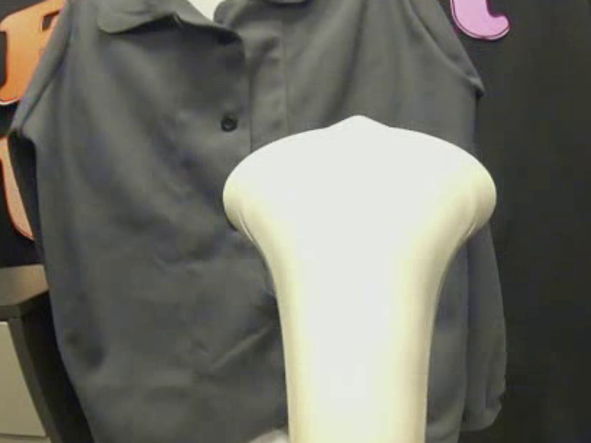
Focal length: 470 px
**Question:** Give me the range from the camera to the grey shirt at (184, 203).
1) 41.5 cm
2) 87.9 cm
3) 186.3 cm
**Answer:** 1)

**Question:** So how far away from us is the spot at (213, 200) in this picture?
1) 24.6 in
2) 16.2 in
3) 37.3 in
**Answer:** 2)

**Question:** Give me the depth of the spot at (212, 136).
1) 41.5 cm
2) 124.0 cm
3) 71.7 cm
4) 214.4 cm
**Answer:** 1)

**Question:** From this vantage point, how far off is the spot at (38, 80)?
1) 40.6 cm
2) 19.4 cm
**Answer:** 1)

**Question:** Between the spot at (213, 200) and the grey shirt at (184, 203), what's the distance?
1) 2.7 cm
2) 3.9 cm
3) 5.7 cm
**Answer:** 1)

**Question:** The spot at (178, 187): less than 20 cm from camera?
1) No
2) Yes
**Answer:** 1)

